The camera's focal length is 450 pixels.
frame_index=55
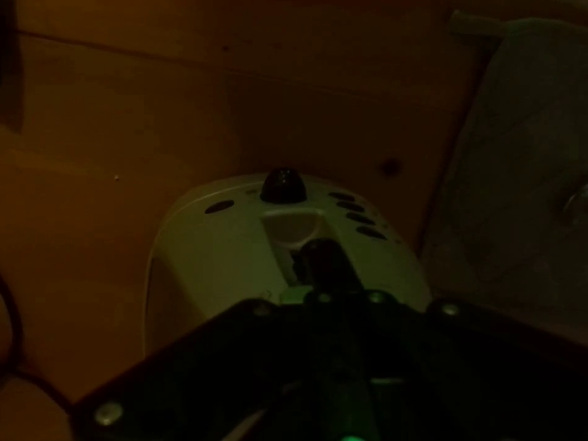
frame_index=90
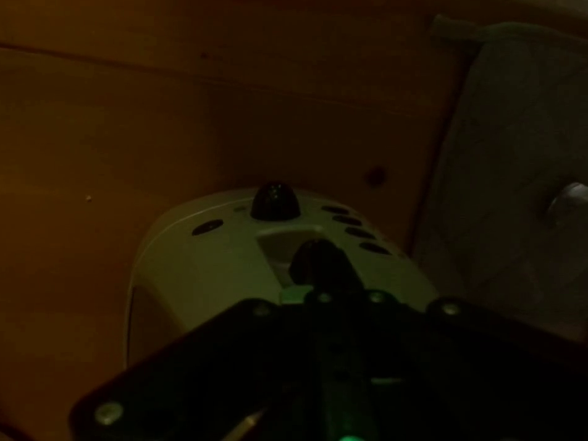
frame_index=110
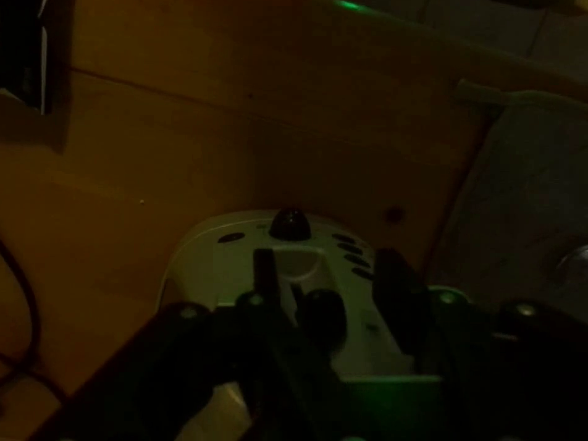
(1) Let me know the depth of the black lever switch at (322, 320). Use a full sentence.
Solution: In camera coordinates, the black lever switch at (322, 320) has a depth of 20cm.
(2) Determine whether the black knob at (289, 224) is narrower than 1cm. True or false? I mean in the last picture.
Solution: False
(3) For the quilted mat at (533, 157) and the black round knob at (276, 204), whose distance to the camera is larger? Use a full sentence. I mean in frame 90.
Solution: For the quilted mat at (533, 157) versus the black round knob at (276, 204), the deeper object is the quilted mat.
